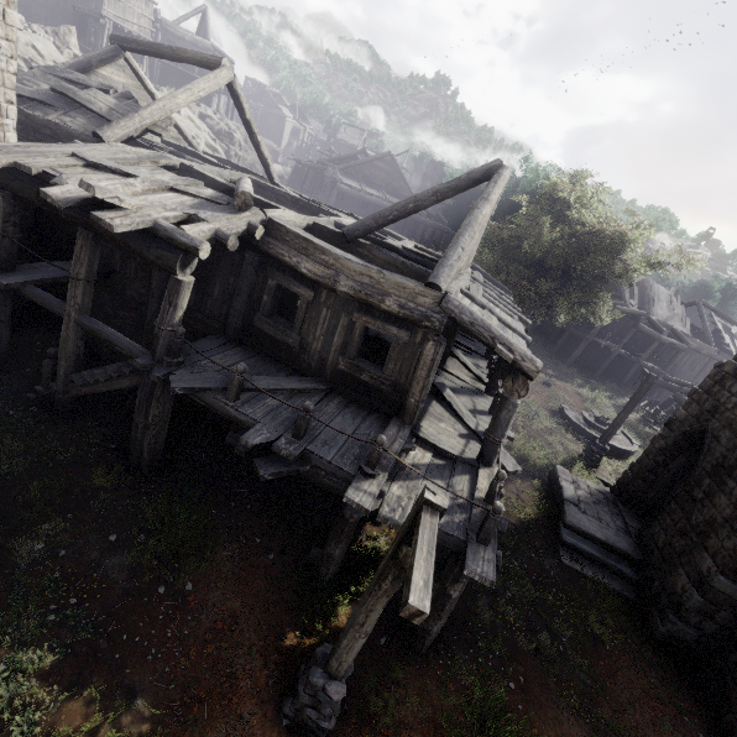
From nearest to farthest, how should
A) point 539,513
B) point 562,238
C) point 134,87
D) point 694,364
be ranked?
point 539,513
point 134,87
point 562,238
point 694,364

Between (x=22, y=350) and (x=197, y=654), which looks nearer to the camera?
(x=197, y=654)

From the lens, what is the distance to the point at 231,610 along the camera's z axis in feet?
23.5

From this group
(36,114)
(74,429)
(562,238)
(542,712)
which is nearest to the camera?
(542,712)

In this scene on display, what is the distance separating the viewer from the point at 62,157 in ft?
25.9

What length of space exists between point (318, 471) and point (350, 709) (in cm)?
392

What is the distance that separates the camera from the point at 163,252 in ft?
23.9

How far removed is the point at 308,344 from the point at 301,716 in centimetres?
676

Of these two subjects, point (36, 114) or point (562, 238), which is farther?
point (562, 238)

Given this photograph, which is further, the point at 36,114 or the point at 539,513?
the point at 539,513

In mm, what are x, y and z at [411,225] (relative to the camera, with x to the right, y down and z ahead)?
(4112, -13967, 38408)

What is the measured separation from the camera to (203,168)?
12.8 m

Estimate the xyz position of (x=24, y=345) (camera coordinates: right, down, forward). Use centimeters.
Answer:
(-937, -64, 1054)

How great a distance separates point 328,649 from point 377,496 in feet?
7.86

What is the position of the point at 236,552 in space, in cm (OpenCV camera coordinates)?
(-273, 378, 817)

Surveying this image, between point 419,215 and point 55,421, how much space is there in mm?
33322

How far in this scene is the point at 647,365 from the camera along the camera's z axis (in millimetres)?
29919

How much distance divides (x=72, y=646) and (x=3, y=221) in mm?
8391

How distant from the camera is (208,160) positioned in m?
15.8

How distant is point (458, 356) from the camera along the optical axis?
14958mm

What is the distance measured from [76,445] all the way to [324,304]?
251 inches

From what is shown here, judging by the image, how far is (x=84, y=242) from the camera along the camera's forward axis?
773 cm

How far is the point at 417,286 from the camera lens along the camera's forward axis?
831 cm
